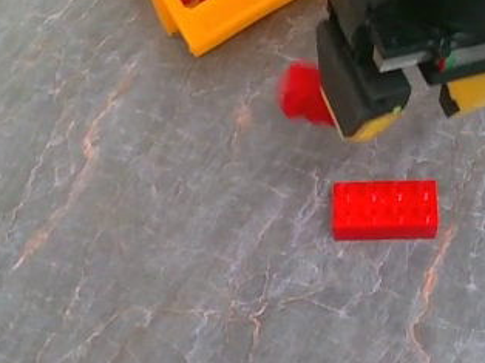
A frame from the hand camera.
- the small red studded plastic brick seen at (x=368, y=209) physical width (m): 0.03
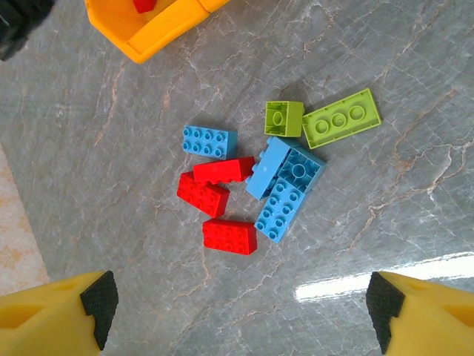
- the blue brick seen at (x=301, y=170) physical width (m): 0.03
